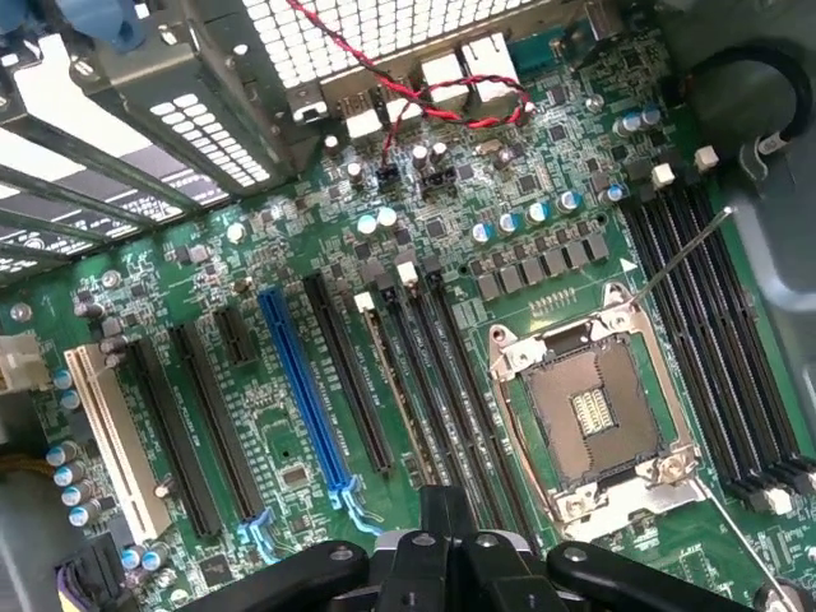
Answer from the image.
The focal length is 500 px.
- Measure the width of the processor socket from the image. Answer in inches.
- 3.1 in
- Give me the depth of the processor socket. Answer in inches.
- 9.0 in
